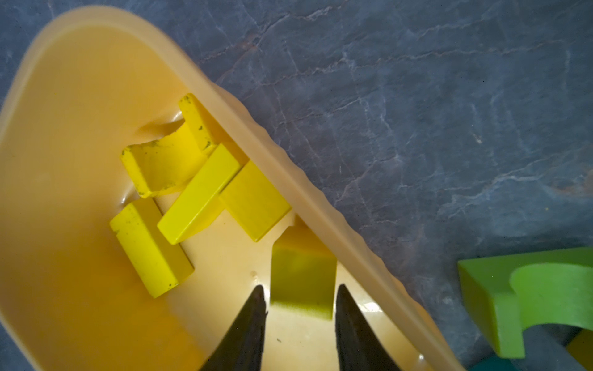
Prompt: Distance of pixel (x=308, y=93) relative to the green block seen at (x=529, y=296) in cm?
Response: 14.1 centimeters

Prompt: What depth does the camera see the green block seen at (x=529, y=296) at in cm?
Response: 9.6 centimeters

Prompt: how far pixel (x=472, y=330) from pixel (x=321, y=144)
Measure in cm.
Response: 12.9 centimeters

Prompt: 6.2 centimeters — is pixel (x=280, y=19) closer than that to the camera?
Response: no

